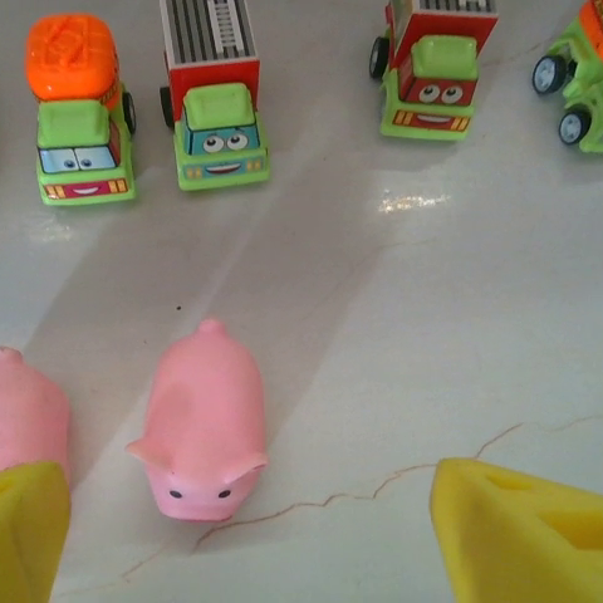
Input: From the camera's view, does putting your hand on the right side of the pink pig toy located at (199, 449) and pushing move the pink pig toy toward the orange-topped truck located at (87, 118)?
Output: Yes
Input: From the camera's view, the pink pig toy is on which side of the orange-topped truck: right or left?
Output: Right
